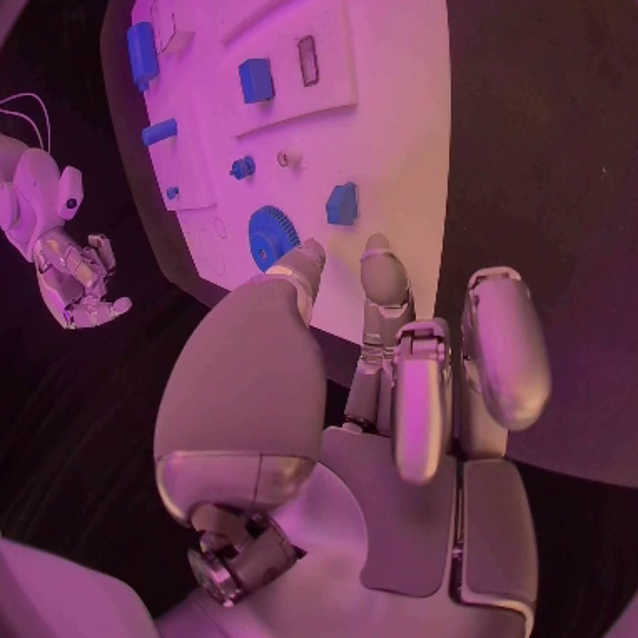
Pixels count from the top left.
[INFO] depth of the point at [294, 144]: 0.14 m
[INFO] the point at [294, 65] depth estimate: 0.10 m
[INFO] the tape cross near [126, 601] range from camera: not visible
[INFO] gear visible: true
